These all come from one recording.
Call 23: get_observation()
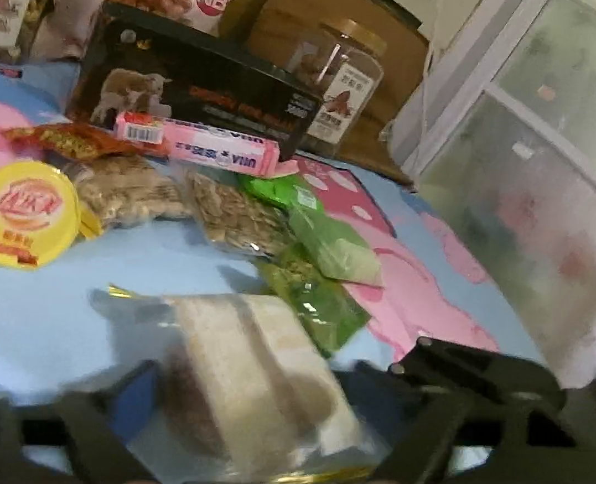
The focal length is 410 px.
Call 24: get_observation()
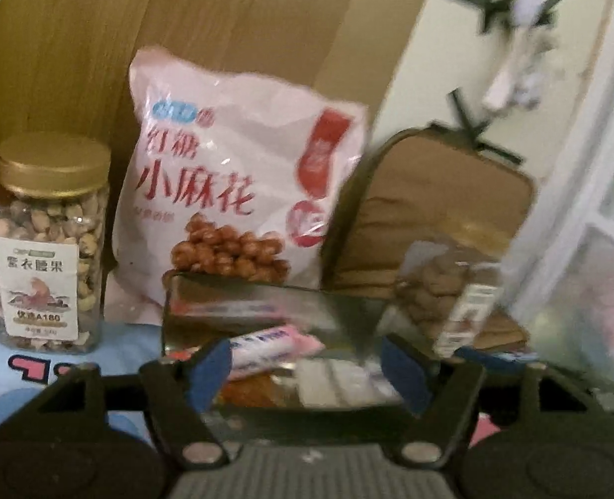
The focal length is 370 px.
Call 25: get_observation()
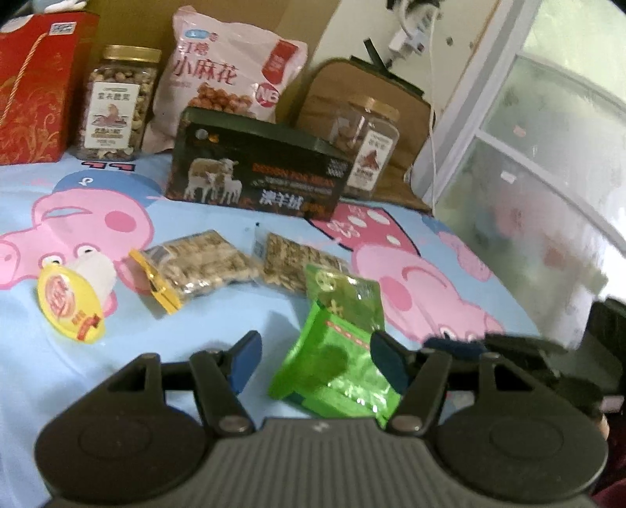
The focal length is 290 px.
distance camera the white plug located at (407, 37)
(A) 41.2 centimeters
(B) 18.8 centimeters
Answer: (A) 41.2 centimeters
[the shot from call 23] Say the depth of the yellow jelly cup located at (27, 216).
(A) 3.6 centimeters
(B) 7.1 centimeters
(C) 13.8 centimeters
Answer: (C) 13.8 centimeters
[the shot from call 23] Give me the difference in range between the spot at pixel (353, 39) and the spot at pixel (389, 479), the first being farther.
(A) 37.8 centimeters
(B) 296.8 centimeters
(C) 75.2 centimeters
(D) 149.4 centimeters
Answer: (A) 37.8 centimeters
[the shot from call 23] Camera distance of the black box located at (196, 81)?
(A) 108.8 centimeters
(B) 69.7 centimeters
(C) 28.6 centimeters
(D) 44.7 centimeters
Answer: (C) 28.6 centimeters
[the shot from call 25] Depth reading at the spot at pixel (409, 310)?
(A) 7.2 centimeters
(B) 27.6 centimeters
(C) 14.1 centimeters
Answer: (B) 27.6 centimeters
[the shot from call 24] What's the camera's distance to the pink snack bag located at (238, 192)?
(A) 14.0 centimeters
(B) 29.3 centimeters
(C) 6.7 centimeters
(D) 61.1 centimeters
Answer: (B) 29.3 centimeters
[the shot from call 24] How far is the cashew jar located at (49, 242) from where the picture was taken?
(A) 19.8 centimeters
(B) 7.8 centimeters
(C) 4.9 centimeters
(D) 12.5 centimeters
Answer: (A) 19.8 centimeters
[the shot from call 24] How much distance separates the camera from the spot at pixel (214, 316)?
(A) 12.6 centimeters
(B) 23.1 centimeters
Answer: (B) 23.1 centimeters
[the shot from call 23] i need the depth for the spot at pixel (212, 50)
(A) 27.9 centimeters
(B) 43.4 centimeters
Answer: (A) 27.9 centimeters
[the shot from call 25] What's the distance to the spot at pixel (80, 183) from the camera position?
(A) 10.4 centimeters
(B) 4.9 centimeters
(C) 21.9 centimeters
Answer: (C) 21.9 centimeters
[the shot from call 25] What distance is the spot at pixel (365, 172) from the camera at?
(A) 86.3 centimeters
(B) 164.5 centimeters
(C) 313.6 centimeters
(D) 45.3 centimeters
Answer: (D) 45.3 centimeters
